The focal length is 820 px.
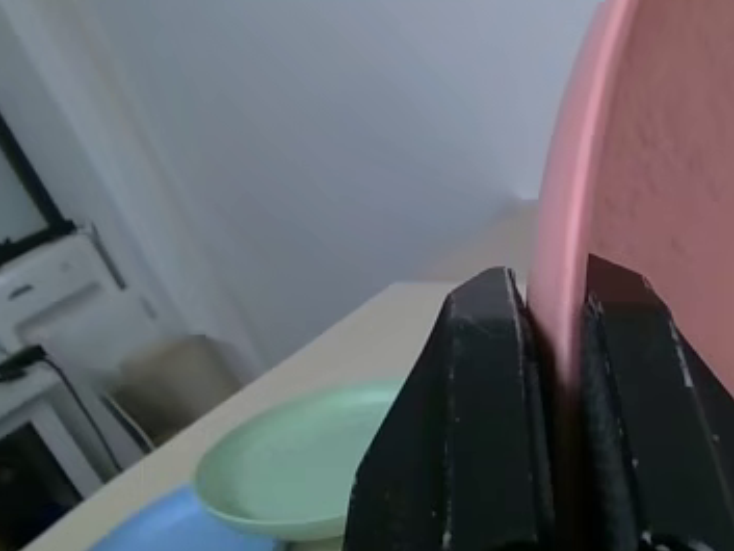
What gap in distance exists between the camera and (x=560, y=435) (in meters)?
0.074

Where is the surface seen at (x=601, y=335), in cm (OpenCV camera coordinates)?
(2.1, 0.5, 7.1)

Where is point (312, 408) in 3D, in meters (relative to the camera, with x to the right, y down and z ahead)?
(-0.041, 0.105, 0.664)

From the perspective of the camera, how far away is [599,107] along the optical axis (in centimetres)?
8.1

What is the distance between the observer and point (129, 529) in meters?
0.642

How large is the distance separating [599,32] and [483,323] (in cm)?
3.6

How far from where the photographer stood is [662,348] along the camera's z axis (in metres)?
0.069

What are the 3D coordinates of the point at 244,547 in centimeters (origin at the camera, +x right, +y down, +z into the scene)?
(-7.8, 17.8, 55.6)

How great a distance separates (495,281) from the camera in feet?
0.265

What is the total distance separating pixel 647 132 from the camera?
0.115 m

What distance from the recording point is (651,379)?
6.7 centimetres

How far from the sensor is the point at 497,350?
0.072 metres

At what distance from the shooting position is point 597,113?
8.1 centimetres

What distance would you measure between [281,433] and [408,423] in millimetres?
595

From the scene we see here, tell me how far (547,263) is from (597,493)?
0.023 m
